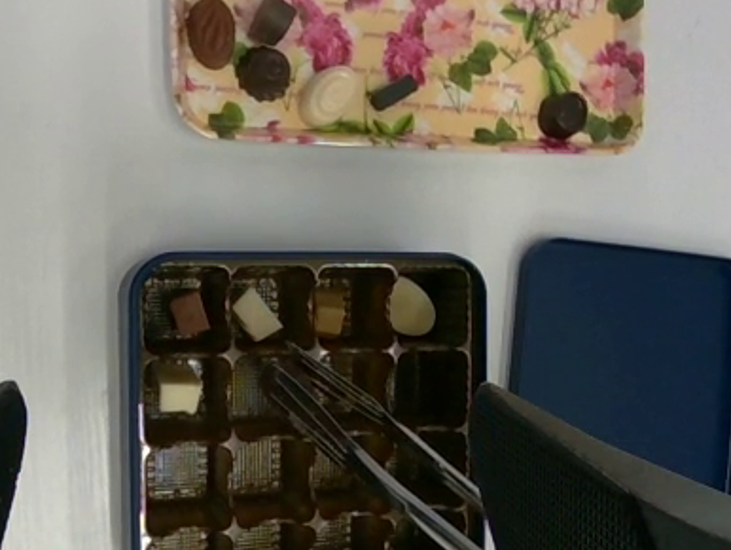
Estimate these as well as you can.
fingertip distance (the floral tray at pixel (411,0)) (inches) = 13.7
